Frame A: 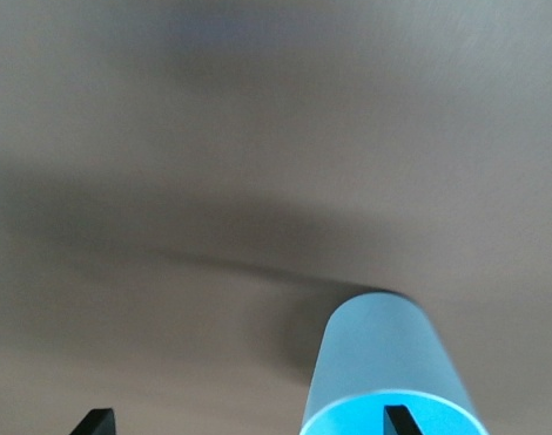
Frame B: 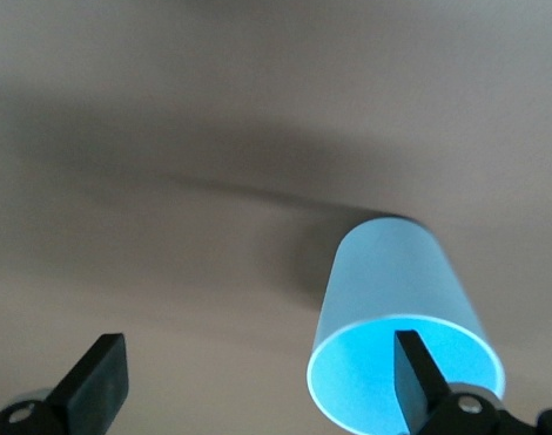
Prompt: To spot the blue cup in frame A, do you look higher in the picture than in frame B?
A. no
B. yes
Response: A.

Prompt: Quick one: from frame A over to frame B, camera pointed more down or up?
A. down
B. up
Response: A.

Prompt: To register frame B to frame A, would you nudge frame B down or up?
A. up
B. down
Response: B.

